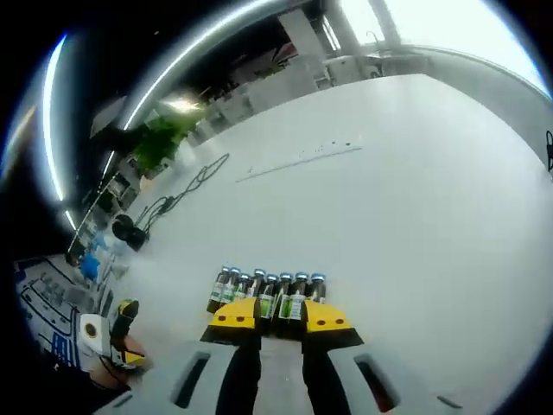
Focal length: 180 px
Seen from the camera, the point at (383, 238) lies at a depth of 0.180 m.
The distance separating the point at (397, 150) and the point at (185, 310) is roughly 0.435 m.
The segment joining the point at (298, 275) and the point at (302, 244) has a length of 0.050 m.
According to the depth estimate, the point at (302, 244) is 0.224 m from the camera.
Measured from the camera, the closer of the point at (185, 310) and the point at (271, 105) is the point at (185, 310).
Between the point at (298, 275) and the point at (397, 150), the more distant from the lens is the point at (397, 150).
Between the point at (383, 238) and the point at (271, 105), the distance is 1.179 m.
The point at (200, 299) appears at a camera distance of 0.233 m.
